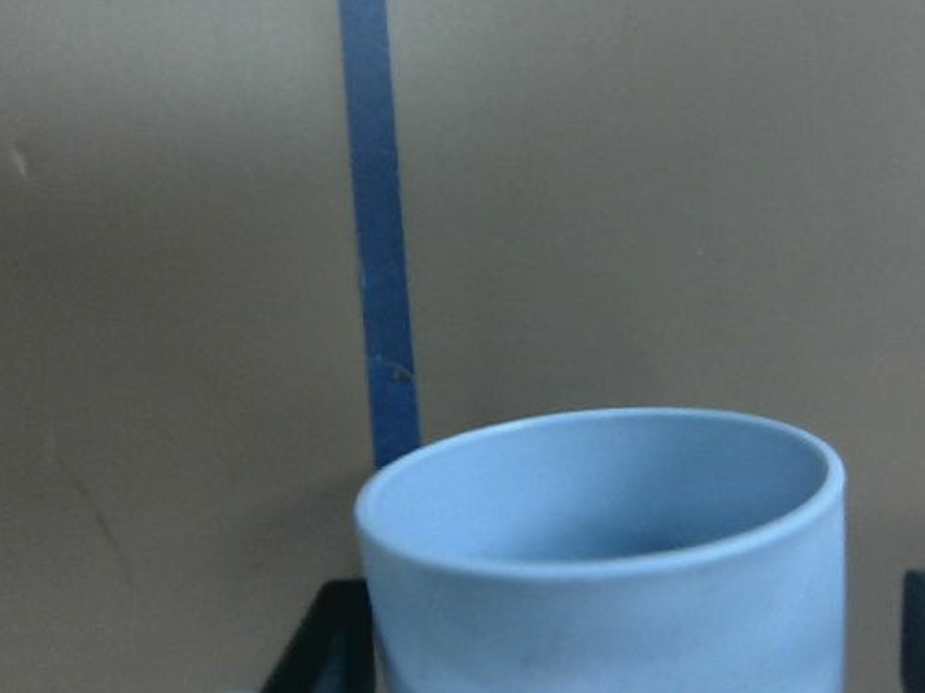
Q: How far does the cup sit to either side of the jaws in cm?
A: Left: 0.8 cm.
